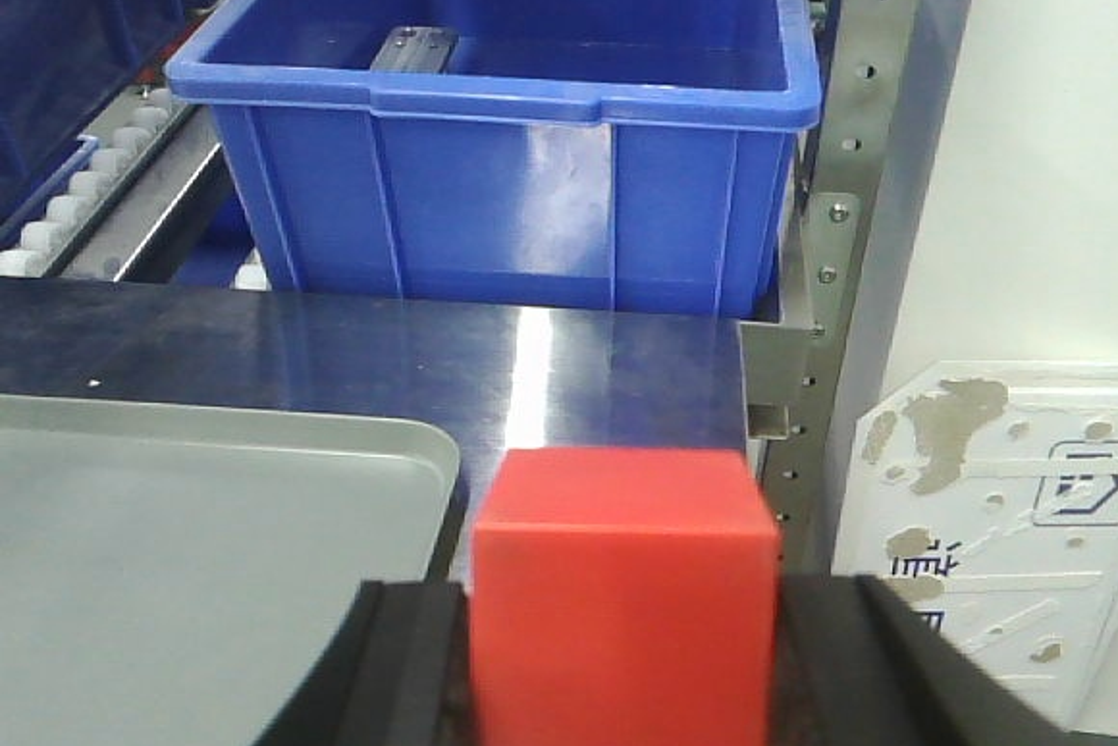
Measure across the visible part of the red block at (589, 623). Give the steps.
True span: about 3.2 cm
Endpoints: (470, 620), (771, 630)
Span in pixels = sqrt((771 - 470)^2 + (630 - 620)^2) = 301 px
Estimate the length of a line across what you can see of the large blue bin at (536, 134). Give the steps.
True span: about 31.2 cm
Endpoints: (220, 134), (793, 134)
Span in pixels = 793 - 220 = 573 px
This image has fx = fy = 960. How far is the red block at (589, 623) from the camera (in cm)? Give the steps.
Distance = focal length * true span / span in pixels = 960 * 3.2 / 301 = 10.2 cm
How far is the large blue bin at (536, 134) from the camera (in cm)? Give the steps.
Distance = focal length * true span / span in pixels = 960 * 31.2 / 573 = 52.3 cm
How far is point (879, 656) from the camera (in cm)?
9.9
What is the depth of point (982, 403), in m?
0.831
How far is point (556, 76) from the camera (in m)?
0.863
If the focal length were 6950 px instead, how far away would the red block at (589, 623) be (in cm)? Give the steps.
Distance = focal length * true span / span in pixels = 6950 * 3.2 / 301 = 73.9 cm
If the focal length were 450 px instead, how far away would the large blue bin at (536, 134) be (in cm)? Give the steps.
Distance = focal length * true span / span in pixels = 450 * 31.2 / 573 = 24.5 cm
